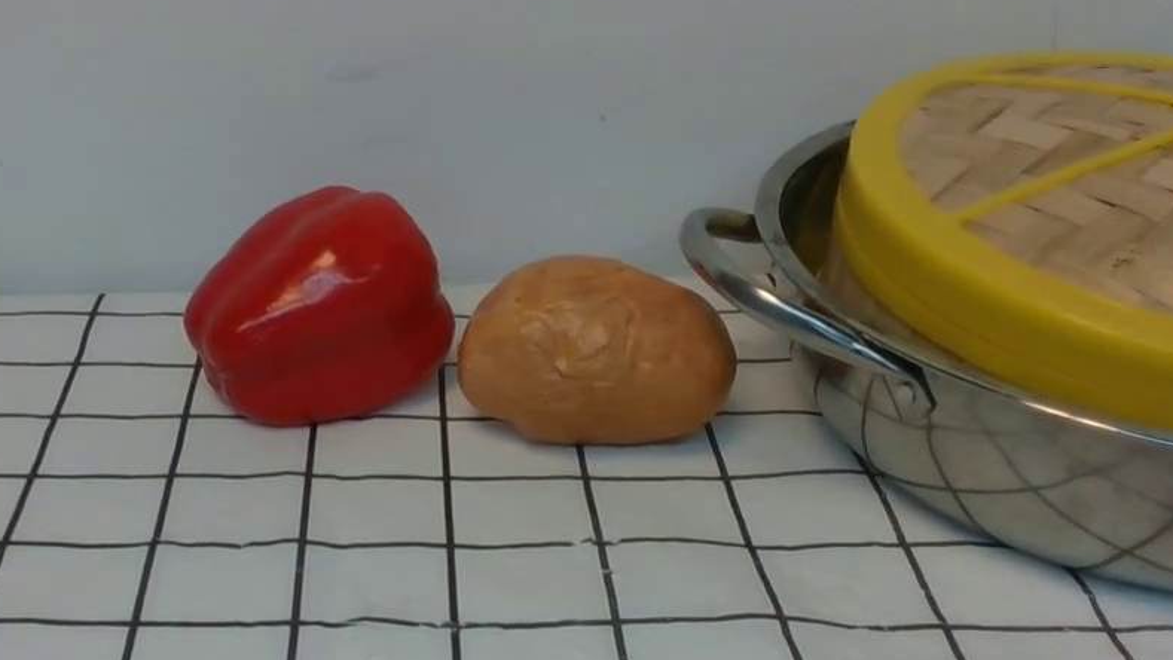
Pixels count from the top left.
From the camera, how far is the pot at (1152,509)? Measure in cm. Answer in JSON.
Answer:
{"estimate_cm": 37.8}
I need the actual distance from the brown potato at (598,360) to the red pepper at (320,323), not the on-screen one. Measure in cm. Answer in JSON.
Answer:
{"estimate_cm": 9.5}
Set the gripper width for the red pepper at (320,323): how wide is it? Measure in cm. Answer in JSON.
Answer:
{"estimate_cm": 8.9}
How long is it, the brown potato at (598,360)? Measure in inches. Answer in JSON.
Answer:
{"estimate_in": 3.6}
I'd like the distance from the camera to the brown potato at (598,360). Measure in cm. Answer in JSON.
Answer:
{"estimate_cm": 43.3}
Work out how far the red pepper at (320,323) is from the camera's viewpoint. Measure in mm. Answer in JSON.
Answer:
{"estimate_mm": 455}
